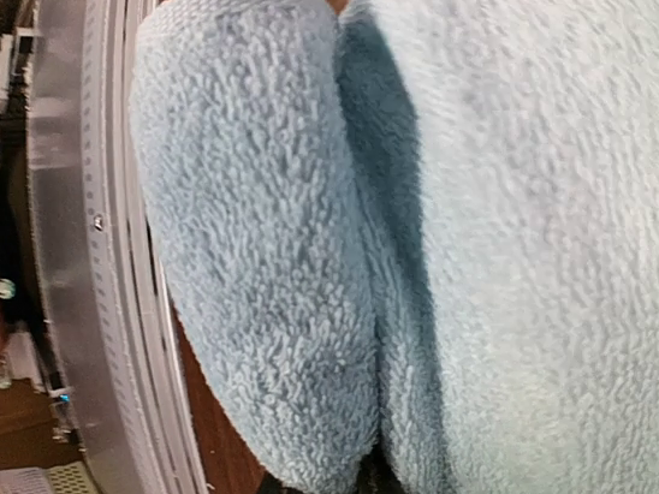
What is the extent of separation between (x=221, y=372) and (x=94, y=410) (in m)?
0.43

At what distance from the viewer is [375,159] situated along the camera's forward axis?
0.241 ft

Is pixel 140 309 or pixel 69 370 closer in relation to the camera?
pixel 140 309

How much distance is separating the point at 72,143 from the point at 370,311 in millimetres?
302

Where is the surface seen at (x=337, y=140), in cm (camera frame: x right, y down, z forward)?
(0.1, -1.6, 6.1)

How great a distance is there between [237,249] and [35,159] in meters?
0.55

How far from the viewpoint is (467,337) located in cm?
7.0

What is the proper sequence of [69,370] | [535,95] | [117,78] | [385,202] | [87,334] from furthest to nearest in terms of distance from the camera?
[69,370] > [87,334] > [117,78] > [385,202] > [535,95]

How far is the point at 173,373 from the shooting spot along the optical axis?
18.5cm

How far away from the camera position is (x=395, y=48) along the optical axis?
0.06 metres

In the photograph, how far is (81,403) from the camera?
0.44 meters

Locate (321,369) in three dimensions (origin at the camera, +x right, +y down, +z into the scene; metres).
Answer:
(-0.001, 0.020, 0.065)

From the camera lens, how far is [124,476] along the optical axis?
348mm

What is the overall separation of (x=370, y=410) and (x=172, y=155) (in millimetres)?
56

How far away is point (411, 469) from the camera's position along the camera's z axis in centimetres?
7.3

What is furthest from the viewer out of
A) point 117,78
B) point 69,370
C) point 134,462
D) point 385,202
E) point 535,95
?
point 69,370

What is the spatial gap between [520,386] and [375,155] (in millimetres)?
49

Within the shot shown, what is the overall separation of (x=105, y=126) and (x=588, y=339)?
0.24m

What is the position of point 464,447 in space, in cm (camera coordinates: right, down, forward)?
(2.8, 4.1, 7.4)

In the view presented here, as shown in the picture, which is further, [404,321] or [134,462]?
[134,462]

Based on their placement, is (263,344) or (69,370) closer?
(263,344)

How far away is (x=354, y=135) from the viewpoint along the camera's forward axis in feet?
0.24

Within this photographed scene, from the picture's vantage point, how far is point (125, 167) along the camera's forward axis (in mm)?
191
